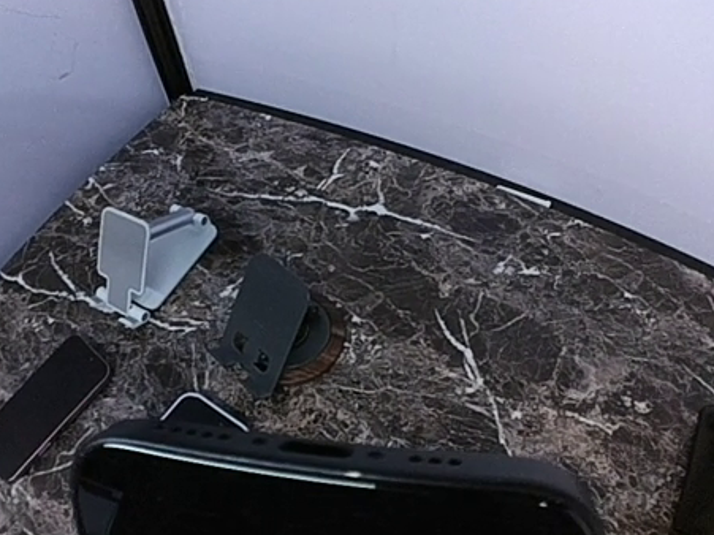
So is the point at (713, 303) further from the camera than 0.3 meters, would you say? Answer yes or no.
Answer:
Yes.
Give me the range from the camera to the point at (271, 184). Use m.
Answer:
Relative to the camera, the point at (271, 184) sits at a depth of 0.578 meters.
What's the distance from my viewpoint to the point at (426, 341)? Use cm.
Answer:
Along the camera's viewing axis, the point at (426, 341) is 44.6 centimeters out.
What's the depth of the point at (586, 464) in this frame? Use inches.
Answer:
Seen from the camera, the point at (586, 464) lies at a depth of 14.5 inches.
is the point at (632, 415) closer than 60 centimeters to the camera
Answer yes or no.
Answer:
Yes.
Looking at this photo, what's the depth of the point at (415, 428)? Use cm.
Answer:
Relative to the camera, the point at (415, 428) sits at a depth of 40.0 centimeters.
